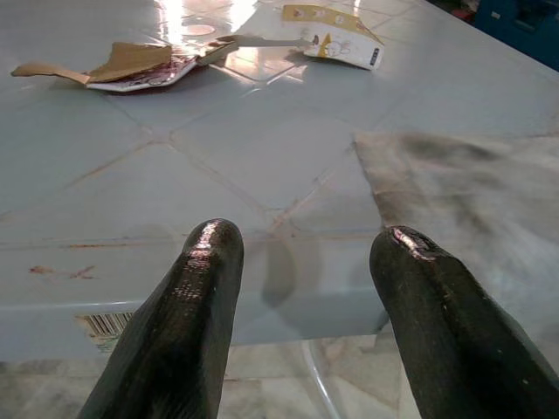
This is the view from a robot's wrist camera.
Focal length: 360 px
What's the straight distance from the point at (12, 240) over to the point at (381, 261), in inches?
6.5 inches
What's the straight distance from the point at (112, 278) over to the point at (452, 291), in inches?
5.2 inches
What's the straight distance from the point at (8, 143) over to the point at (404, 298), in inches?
10.2 inches
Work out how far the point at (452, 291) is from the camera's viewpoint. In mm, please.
68 millimeters
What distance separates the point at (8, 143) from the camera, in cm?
22.7 centimeters
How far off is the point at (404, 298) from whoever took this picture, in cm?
8.1 centimeters
